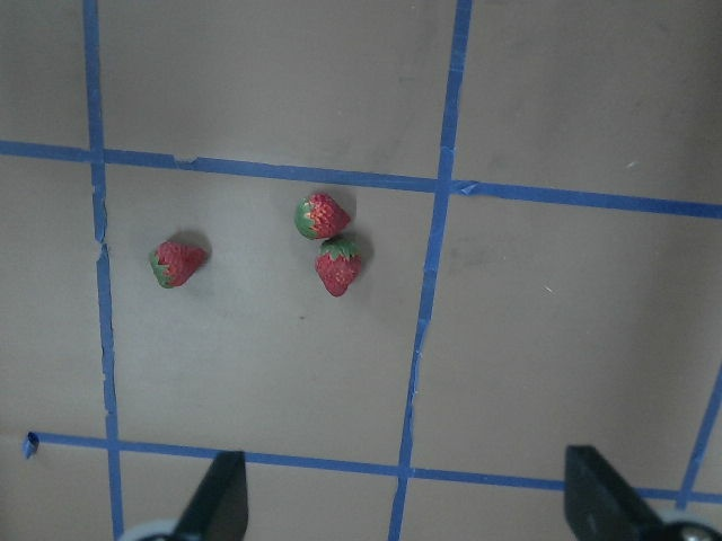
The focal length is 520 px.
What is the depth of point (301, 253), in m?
0.385
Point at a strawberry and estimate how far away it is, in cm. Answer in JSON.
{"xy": [340, 259], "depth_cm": 35.5}
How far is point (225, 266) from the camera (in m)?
0.389
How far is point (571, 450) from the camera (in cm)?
14.3
